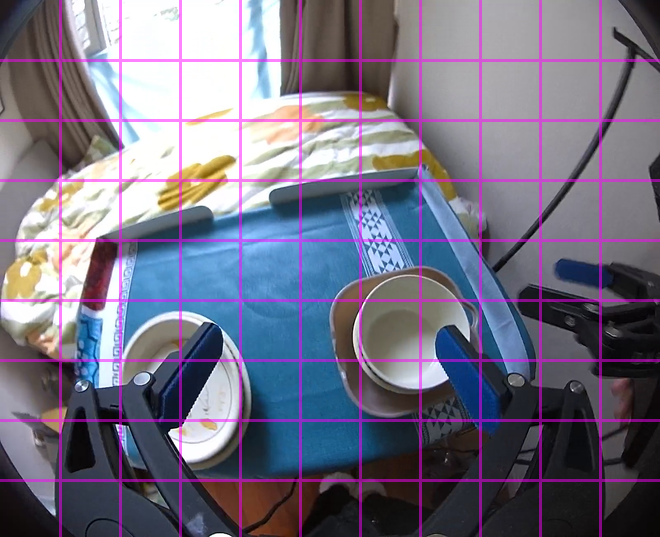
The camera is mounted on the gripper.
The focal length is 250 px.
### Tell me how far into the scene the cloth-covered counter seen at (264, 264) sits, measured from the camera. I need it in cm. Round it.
~36 cm.

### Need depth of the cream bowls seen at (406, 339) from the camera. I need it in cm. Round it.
~26 cm.

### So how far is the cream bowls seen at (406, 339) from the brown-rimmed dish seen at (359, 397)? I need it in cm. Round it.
~9 cm.

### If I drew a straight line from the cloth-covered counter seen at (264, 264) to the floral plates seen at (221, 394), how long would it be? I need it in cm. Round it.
~19 cm.

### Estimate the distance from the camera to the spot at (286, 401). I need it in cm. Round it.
~25 cm.

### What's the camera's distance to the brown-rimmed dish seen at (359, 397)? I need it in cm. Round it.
~20 cm.

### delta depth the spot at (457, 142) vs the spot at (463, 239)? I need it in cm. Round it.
~47 cm.

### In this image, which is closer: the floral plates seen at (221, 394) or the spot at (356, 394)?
The spot at (356, 394).

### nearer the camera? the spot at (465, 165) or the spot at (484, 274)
The spot at (484, 274).

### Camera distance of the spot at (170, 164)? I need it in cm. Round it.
~82 cm.

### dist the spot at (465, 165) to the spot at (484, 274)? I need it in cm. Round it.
~66 cm.

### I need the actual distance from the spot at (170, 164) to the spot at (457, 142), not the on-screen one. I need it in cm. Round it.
~111 cm.

